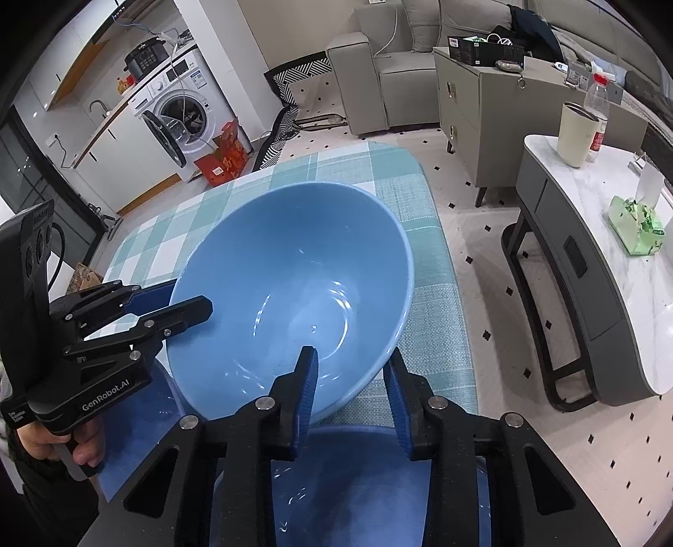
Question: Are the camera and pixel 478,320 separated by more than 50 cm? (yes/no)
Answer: yes

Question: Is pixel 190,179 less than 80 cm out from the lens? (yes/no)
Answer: no

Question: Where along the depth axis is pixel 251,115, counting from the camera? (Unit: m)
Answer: Approximately 1.187 m.

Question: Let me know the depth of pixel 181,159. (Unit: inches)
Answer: It's about 42.0 in away.

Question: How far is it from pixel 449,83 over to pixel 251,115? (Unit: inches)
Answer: Approximately 45.8 in.

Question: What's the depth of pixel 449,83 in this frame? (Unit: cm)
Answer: 54.4 cm.

